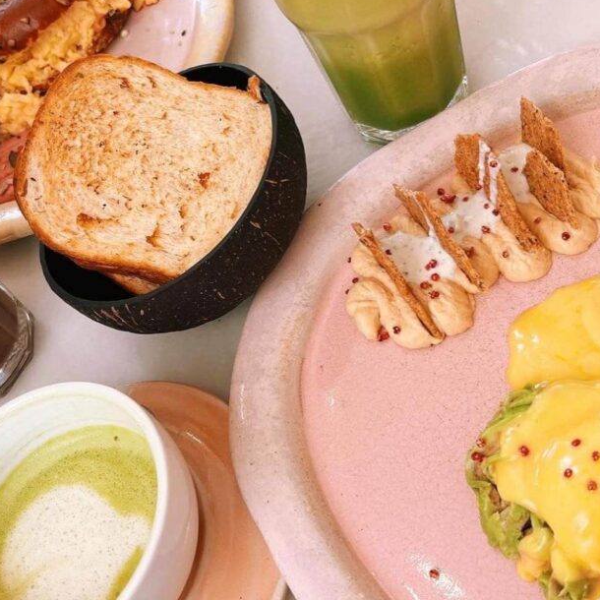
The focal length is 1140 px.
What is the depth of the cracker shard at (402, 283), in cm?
50.8
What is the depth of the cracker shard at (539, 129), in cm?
51.4
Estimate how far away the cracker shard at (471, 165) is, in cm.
52.5
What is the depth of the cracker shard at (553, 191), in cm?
50.3
